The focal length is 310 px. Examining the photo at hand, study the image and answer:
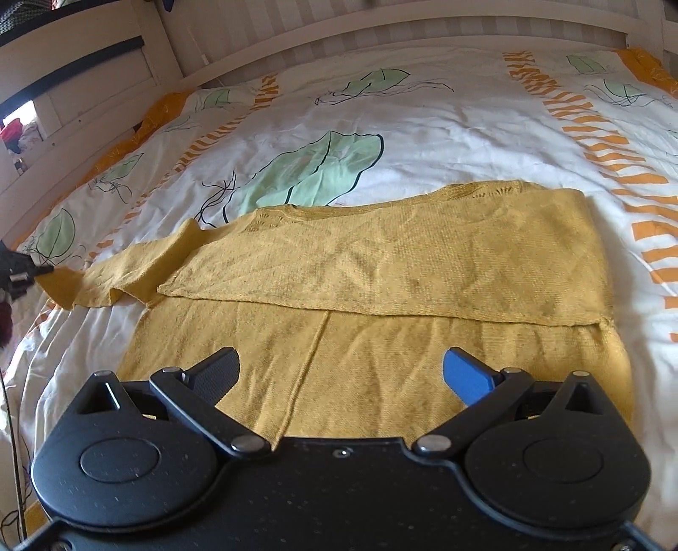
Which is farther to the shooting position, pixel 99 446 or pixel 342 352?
pixel 342 352

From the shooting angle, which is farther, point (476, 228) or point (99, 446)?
point (476, 228)

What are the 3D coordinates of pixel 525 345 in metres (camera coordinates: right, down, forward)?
(0.104, 0.039, 0.155)

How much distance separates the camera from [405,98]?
0.582 m

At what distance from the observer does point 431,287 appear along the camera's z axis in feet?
0.666

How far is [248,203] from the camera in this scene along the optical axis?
42.1 cm

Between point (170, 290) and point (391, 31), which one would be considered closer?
point (170, 290)

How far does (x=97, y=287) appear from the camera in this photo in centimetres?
36.8

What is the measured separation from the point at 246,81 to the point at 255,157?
814 mm

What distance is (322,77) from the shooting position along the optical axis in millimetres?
928

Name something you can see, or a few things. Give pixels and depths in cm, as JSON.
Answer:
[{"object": "yellow cardigan", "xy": [382, 271], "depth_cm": 22.7}]

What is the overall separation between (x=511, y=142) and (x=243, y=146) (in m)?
0.539

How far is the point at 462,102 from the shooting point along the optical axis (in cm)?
49.2

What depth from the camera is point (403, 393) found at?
0.526 feet

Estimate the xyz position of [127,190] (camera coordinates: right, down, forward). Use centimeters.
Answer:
(-55.1, -21.9, 65.2)

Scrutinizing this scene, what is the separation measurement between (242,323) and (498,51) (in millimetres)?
1064

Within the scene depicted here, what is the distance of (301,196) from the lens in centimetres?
38.5

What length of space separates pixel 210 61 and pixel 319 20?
0.526 metres
